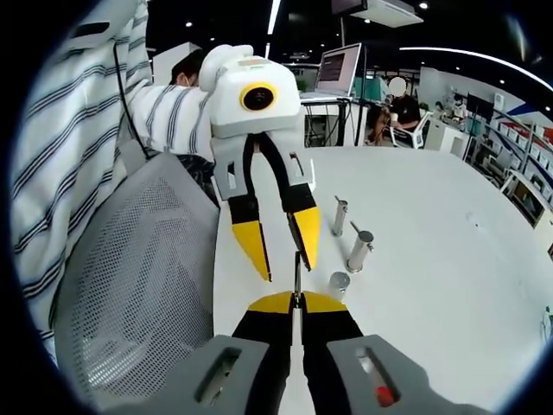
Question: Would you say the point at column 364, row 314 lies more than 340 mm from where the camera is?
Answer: No.

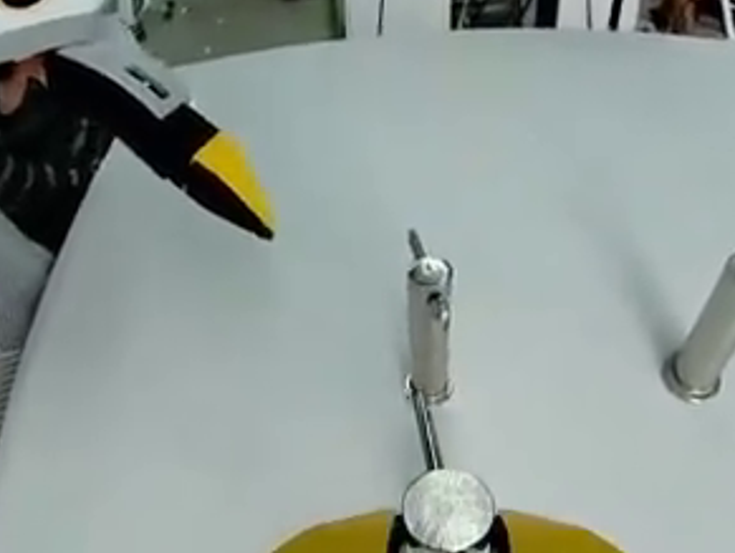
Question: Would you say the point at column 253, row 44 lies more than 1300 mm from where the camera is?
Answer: Yes.

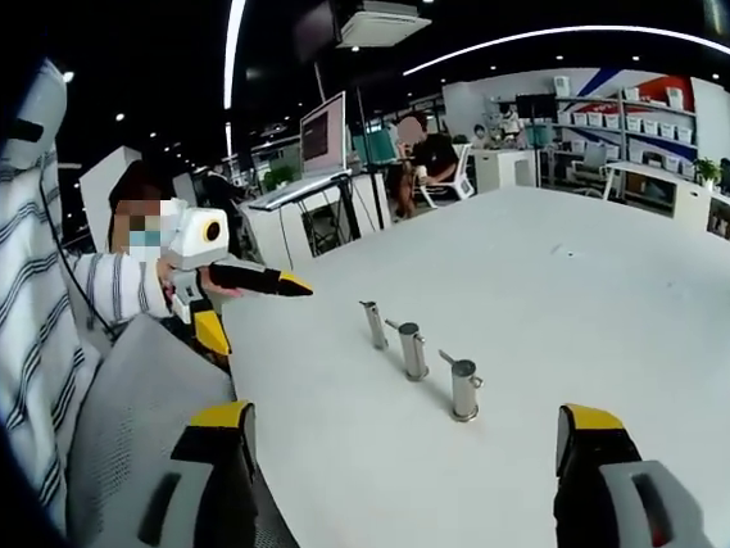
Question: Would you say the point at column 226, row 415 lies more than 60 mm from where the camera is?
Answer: Yes.

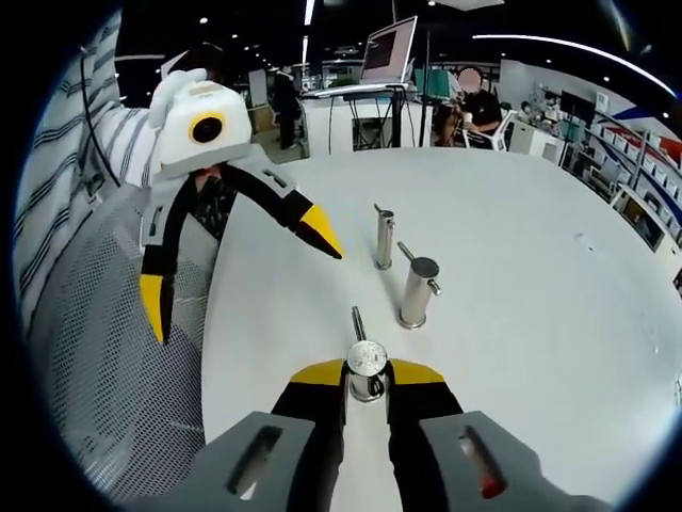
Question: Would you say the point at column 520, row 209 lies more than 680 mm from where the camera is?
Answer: No.

